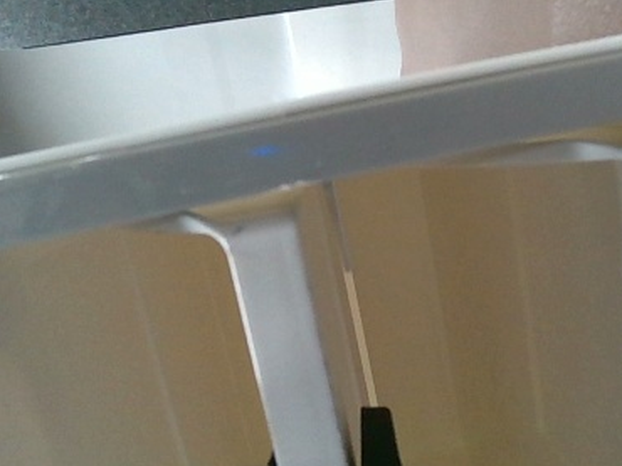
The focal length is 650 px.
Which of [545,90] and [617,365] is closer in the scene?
[545,90]

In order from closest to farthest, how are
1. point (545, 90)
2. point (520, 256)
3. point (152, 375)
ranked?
1. point (545, 90)
2. point (152, 375)
3. point (520, 256)

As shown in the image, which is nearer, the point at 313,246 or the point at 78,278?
the point at 313,246

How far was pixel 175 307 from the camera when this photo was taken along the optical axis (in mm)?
195

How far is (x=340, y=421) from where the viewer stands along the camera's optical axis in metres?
0.11

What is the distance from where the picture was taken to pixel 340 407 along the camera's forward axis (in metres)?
0.11

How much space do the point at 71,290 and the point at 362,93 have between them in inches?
3.58

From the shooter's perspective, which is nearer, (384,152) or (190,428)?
(384,152)

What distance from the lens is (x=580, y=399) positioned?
0.18m

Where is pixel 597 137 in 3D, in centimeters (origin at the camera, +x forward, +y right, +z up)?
(10.8, 5.0, 1.7)

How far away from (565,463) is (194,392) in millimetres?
121

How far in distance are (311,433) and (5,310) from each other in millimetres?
65

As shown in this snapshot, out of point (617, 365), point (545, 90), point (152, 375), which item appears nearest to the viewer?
point (545, 90)

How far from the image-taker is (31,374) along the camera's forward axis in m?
0.14

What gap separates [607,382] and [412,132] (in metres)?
0.10

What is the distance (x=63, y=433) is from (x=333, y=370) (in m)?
0.07

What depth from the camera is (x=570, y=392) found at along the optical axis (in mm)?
188

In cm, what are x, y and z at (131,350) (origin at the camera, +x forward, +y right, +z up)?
(17.4, -4.6, -3.0)

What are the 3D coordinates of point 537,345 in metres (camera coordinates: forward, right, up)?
(0.210, 0.075, -0.037)

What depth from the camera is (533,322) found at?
20.9 centimetres

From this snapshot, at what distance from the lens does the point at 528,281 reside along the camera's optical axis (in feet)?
0.68

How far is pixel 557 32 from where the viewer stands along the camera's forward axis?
0.21 metres

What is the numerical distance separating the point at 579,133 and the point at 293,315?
5.7 cm
